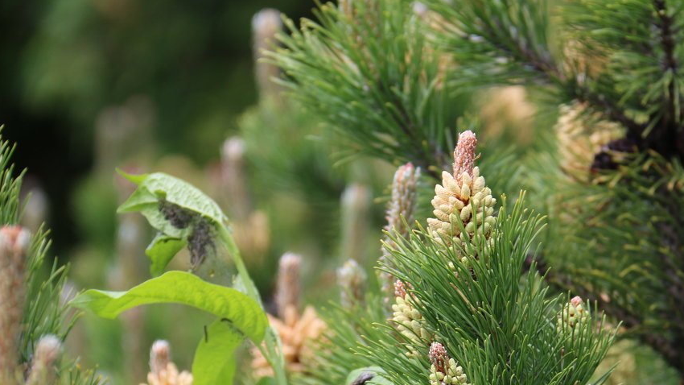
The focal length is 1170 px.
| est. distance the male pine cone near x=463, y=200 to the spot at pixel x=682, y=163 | 189 mm. |
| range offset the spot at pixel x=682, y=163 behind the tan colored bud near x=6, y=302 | 187 mm. |
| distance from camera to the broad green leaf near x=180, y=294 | 418 mm. |
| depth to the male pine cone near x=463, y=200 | 382 mm. |
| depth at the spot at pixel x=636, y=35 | 501 mm. |
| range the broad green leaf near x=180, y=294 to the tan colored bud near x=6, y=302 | 78 mm. |
